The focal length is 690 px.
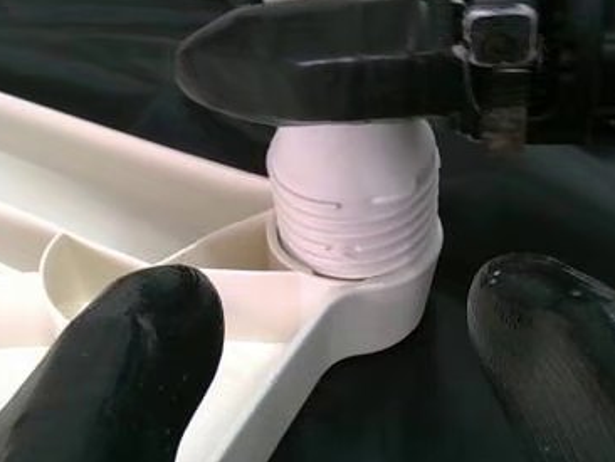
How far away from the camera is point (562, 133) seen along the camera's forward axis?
139mm

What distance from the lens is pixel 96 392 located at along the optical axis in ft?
0.215

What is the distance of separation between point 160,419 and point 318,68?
2.94 inches

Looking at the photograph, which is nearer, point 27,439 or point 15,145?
point 27,439

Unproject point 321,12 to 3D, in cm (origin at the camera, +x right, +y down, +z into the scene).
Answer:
(0.3, -4.0, 12.9)

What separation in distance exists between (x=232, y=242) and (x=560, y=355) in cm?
13.9

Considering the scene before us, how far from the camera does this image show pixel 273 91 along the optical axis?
0.440 feet

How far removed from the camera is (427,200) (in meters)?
0.180

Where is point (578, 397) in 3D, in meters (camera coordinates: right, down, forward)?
(0.028, 0.017, 0.071)

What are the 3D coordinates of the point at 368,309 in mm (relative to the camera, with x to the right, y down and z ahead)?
(17, 22, 188)

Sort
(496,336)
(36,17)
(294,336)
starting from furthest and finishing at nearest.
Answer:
(36,17) > (294,336) > (496,336)

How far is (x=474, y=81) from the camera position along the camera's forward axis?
0.122 m

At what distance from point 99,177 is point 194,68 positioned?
0.360 feet

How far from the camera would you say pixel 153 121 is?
0.944ft

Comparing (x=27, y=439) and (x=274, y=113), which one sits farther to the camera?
(x=274, y=113)

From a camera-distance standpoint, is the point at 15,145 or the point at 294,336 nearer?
the point at 294,336

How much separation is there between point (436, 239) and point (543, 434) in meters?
0.117

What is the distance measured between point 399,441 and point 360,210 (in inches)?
2.58

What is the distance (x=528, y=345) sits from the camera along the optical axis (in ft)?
0.272

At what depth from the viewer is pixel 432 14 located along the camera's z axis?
126 mm

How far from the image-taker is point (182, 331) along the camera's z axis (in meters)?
0.085

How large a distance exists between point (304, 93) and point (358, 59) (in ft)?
0.042

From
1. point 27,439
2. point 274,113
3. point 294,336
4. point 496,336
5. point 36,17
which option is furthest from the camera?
point 36,17
